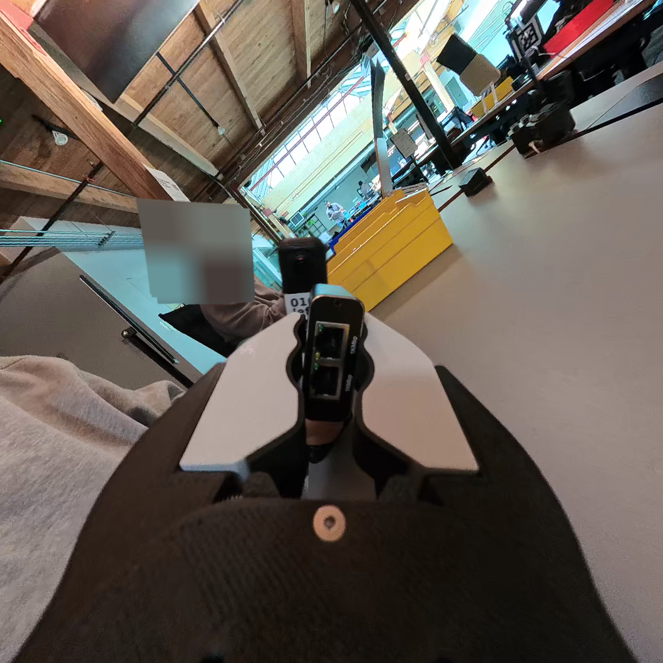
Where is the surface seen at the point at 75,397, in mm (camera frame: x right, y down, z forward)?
(-263, 68, 286)

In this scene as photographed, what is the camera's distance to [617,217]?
24.2cm

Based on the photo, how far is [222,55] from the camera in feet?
10.960

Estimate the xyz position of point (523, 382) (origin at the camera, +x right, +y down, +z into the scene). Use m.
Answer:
(0.127, 0.033, 0.184)

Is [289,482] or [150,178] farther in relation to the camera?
[150,178]

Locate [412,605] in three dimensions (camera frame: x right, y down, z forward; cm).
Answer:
(1.2, 4.1, 4.1)

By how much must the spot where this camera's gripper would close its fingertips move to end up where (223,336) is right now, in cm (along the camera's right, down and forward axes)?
(-46.2, 2.7, 105.0)

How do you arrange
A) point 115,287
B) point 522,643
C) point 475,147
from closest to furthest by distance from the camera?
point 522,643, point 115,287, point 475,147

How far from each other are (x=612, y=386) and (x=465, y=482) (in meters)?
0.145

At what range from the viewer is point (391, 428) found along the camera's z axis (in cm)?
7.3

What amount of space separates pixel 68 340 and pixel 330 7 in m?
6.375

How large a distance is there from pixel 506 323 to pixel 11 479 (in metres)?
0.410

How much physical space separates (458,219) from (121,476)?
2.148ft

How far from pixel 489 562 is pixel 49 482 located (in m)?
0.321

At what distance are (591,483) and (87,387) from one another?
0.418 meters

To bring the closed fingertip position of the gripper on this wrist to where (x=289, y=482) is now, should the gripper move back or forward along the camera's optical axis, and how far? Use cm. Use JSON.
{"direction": "forward", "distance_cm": 9.9}

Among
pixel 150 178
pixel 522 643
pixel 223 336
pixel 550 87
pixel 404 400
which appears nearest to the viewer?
pixel 522 643

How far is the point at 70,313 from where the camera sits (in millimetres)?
3642

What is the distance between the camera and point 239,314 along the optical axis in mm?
1080

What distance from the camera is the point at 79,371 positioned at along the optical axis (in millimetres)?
333

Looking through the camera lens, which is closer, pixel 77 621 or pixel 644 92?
pixel 77 621

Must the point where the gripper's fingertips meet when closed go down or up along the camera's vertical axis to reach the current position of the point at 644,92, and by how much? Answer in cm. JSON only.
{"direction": "up", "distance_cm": 33.7}

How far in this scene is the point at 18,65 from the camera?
4.980 feet

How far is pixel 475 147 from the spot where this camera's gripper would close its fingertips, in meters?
5.634

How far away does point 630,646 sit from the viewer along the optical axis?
0.087 metres

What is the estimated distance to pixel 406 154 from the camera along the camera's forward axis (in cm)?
354.4
